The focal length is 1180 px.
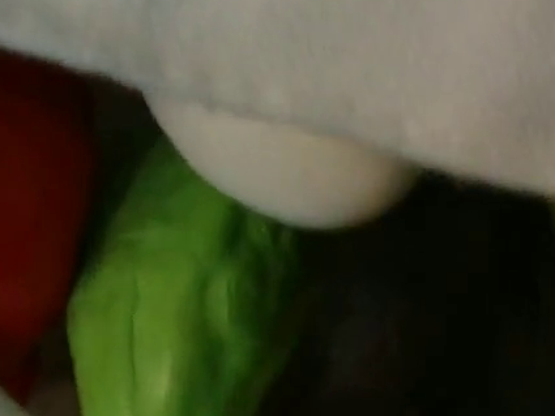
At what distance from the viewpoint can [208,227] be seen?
0.205 meters

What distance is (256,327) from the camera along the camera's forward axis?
204 mm

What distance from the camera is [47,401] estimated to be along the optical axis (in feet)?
0.717

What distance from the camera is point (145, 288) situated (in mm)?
207

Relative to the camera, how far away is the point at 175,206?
20.9 centimetres

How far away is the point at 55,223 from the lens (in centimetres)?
21.2

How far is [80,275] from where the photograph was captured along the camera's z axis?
8.58 inches

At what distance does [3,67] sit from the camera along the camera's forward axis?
20.9cm

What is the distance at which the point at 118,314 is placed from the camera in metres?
0.208
